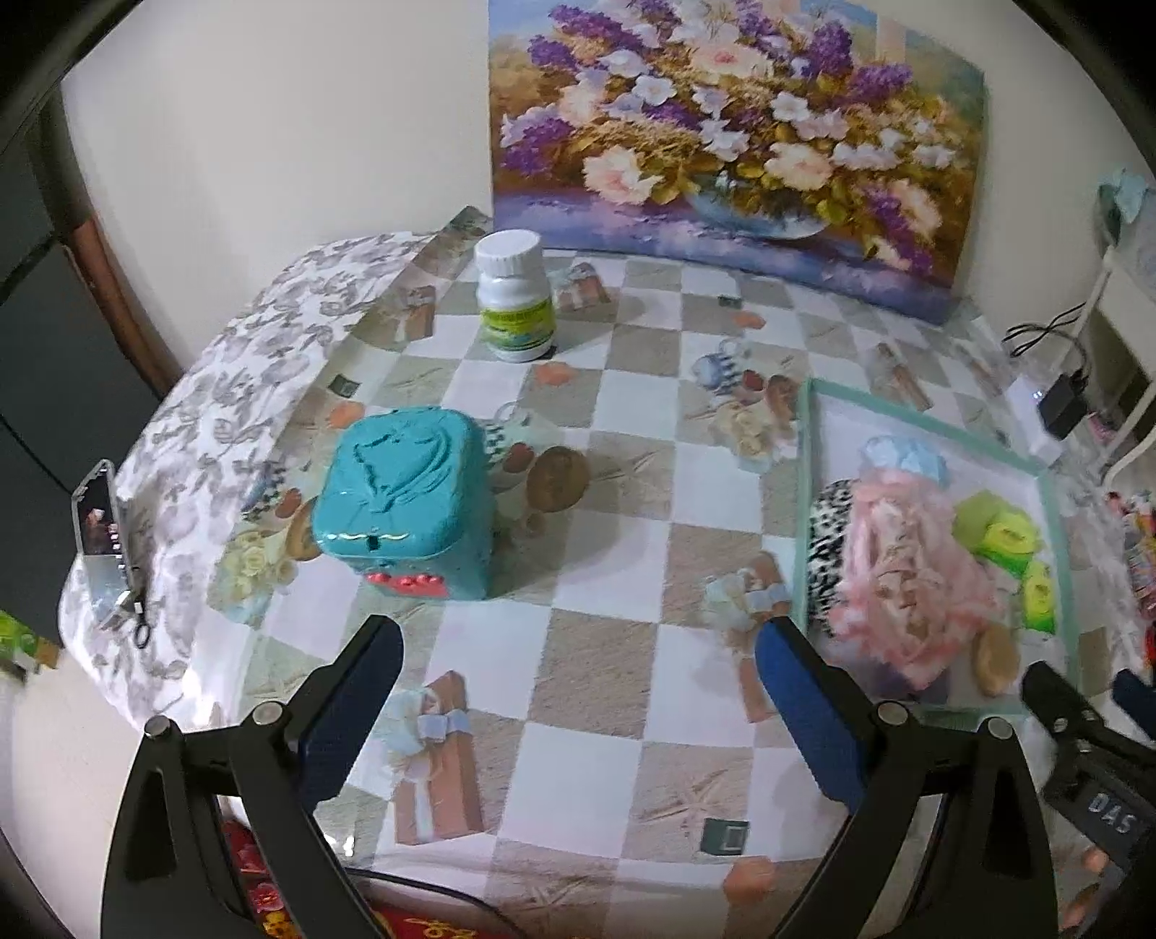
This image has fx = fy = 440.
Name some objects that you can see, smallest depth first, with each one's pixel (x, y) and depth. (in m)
1. pink lace cloth: [912, 598], 0.157 m
2. turquoise box: [405, 500], 0.186 m
3. light blue cloth: [887, 451], 0.271 m
4. white pill bottle: [514, 293], 0.304 m

